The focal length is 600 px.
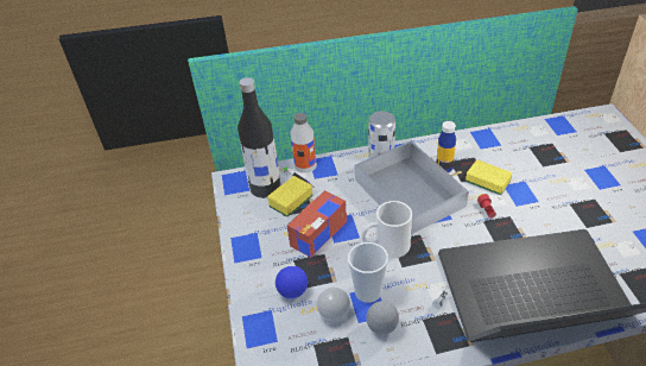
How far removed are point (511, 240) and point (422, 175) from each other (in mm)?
294

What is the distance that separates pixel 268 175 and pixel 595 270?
29.79 inches

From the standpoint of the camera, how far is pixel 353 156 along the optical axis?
1.558 metres

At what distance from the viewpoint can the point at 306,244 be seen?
1.286m

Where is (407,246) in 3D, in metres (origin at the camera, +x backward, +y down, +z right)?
(-1.293, 0.139, 0.186)

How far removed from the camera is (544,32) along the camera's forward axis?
1.833m

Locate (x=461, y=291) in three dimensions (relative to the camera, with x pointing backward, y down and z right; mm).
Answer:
(-1201, 223, 284)

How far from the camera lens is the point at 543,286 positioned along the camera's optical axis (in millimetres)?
1194

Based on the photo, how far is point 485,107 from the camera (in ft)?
6.504

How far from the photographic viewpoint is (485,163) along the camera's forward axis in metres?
1.463

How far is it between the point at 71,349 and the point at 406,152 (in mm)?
1335

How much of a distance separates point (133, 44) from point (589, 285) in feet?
6.651

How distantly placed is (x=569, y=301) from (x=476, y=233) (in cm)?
25.7

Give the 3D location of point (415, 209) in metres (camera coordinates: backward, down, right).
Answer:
(-1.397, 0.063, 0.217)

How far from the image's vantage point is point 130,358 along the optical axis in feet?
6.600

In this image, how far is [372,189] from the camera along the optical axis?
55.88 inches

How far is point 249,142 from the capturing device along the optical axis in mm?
1348

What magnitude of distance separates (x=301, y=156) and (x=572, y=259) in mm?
677
